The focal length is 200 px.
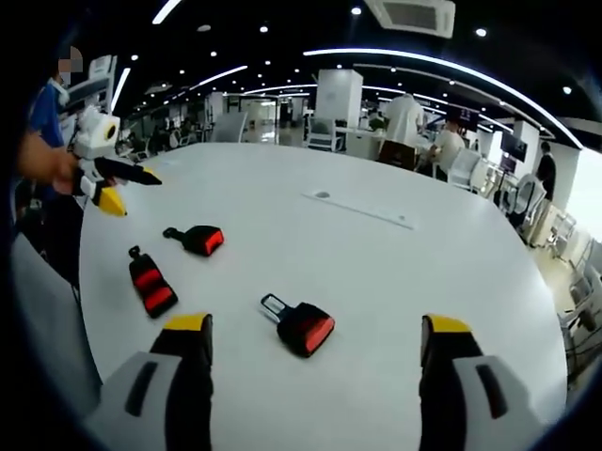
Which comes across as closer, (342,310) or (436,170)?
(342,310)

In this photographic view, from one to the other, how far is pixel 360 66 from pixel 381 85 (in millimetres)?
1248

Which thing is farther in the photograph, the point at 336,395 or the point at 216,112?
the point at 216,112

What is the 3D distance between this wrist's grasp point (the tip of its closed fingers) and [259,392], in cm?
11.0

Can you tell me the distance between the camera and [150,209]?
0.43m

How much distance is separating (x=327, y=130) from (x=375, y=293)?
10.158 feet

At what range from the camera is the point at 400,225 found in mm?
418

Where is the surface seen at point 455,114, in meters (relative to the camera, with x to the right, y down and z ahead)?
(2.253, -1.767, 2.020)

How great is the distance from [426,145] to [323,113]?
335.9 cm

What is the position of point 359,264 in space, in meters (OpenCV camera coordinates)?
(0.082, 0.056, 0.307)

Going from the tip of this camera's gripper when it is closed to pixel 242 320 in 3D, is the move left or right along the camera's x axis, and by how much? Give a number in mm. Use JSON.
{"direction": "left", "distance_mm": 83}

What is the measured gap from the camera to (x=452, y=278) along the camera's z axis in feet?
0.90

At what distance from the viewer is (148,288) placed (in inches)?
7.47

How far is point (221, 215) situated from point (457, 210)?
697mm

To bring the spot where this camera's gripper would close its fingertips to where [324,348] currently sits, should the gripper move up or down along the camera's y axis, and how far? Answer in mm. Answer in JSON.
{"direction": "down", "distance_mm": 68}

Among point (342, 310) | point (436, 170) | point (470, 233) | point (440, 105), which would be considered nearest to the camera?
point (342, 310)

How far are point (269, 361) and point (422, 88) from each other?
698.6 cm

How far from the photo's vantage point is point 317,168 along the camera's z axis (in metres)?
0.75

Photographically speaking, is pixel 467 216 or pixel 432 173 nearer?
pixel 467 216

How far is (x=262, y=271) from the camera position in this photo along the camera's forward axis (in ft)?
0.93

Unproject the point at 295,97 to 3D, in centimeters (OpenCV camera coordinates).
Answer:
(-42.1, -441.4, 556.9)

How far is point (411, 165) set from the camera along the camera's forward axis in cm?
233.1

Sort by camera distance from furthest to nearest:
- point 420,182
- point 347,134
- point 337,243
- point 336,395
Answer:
point 347,134 → point 420,182 → point 337,243 → point 336,395

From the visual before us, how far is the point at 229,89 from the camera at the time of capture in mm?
5553

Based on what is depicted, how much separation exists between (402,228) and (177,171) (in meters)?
0.92

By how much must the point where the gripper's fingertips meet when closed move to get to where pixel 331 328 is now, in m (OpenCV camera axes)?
(0.021, 0.046, 0.071)

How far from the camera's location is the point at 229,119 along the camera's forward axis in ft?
4.85
